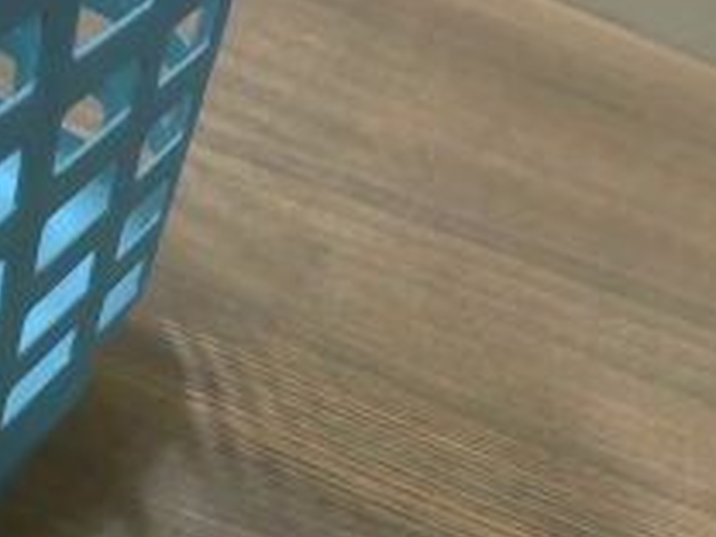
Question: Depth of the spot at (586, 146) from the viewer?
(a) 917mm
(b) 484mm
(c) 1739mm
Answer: b

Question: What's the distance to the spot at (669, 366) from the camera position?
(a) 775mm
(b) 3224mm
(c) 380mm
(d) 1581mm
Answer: c

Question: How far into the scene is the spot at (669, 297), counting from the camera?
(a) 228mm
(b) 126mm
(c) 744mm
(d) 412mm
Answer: d

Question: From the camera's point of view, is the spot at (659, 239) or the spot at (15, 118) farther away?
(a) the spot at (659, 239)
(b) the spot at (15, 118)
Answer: a

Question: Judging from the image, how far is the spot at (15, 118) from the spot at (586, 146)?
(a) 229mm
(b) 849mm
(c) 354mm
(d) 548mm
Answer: c

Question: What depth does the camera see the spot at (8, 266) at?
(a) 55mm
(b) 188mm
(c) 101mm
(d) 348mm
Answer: b

